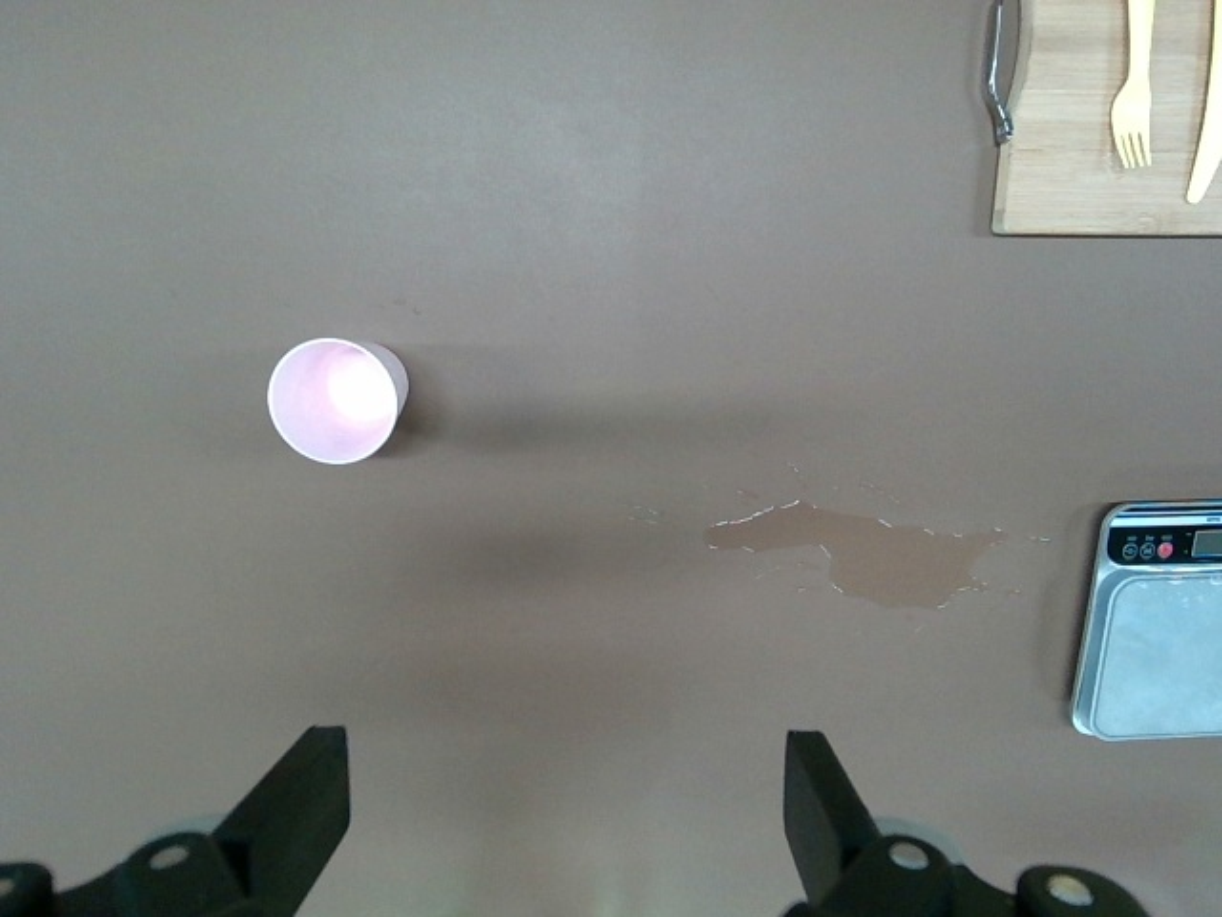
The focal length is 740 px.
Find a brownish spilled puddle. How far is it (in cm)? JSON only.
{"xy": [888, 564], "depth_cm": 58.5}
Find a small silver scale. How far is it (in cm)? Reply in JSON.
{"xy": [1148, 682], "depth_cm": 58.9}
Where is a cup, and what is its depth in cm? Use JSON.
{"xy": [337, 392], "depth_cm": 51.0}
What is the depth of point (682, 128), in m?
0.494
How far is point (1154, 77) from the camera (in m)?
0.497
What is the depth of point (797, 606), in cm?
58.9
